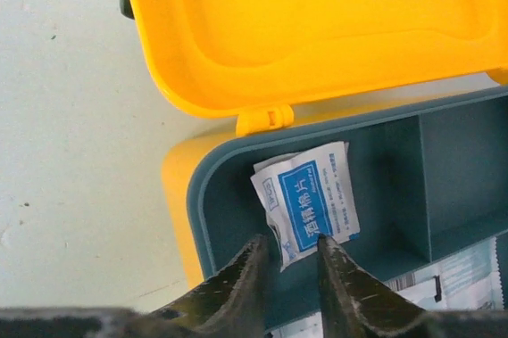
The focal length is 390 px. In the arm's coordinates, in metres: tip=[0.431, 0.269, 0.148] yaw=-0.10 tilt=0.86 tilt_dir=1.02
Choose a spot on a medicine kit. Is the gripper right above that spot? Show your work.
Medicine kit: pixel (260, 48)
Spot straight below the gripper: (270, 231)
Gap right in the picture ≈ 0.001 m
Gap up in the picture ≈ 0.079 m
Picture right, in the arm's axes = (cos(yaw), sin(yaw)) = (cos(-0.10), sin(-0.10)) = (0.995, -0.100)
Picture up, in the arm's axes = (-sin(yaw), cos(yaw)) = (0.100, 0.995)
Move = gap right × picture right + gap up × picture up = 0.001 × (0.995, -0.100) + 0.079 × (0.100, 0.995) = (0.009, 0.079) m
New position = tip + move = (0.431, 0.269) + (0.009, 0.079) = (0.440, 0.348) m
Length of the move = √(0.009² + 0.079²) = 0.080 m
Lined up (within 0.02 m)? 0.080 ≥ 0.02, so no
